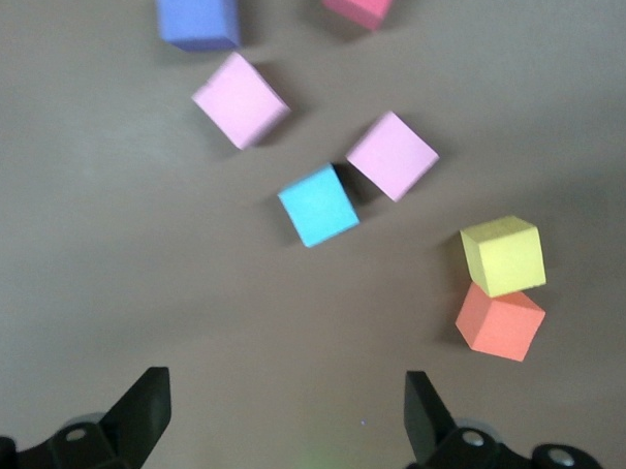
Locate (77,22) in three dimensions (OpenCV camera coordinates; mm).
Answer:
(-244, -220, 415)

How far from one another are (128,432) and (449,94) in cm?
41.7

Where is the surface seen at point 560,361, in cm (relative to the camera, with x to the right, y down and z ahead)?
(30.9, 15.8, 49.4)

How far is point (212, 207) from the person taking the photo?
1.509 feet

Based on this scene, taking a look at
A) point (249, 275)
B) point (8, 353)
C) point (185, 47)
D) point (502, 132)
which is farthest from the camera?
point (8, 353)

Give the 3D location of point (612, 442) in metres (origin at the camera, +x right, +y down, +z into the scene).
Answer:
(0.394, 0.274, 0.520)

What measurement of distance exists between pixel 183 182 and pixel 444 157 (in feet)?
0.96

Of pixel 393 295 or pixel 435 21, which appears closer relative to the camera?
pixel 435 21

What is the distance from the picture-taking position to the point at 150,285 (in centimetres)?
48.7

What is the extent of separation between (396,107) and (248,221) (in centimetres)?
20.5

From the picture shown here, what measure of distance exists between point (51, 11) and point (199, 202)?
0.799ft

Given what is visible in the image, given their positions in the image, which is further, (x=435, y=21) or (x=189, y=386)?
(x=189, y=386)

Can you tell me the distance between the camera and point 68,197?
18.20 inches

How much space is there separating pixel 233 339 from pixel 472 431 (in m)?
0.43

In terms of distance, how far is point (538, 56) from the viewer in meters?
0.41

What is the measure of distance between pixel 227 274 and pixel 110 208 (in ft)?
0.51

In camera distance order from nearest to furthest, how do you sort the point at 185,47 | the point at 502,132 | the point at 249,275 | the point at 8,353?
the point at 185,47, the point at 502,132, the point at 249,275, the point at 8,353

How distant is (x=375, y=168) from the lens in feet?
1.26

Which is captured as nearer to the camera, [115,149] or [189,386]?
[115,149]

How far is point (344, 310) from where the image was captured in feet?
1.60

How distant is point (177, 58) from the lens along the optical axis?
42.1 centimetres

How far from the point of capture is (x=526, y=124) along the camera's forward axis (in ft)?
1.40

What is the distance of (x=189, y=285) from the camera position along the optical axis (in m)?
0.48
